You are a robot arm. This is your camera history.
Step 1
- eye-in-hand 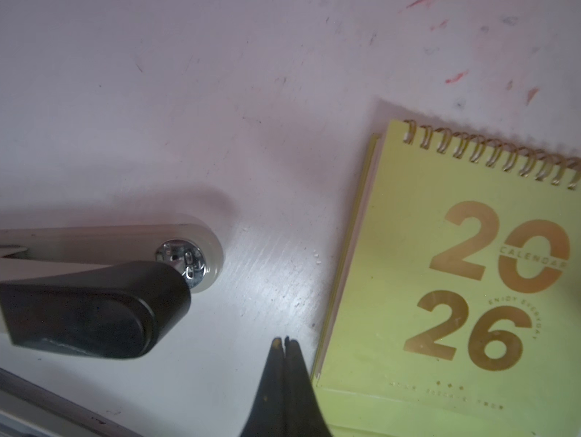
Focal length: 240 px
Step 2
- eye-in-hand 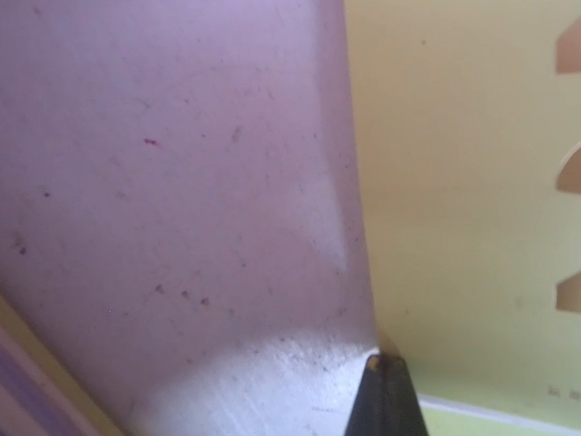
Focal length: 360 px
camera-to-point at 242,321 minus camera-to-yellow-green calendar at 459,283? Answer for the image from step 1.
about 21 millimeters
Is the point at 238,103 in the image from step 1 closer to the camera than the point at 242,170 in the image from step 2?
no
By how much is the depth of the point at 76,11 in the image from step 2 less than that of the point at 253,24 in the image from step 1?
26 millimeters
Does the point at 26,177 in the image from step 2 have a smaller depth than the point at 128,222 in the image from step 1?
yes
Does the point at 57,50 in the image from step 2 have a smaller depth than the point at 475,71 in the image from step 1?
yes
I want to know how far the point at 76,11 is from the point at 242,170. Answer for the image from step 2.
about 46 millimeters
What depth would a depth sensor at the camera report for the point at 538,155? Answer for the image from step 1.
about 128 millimeters
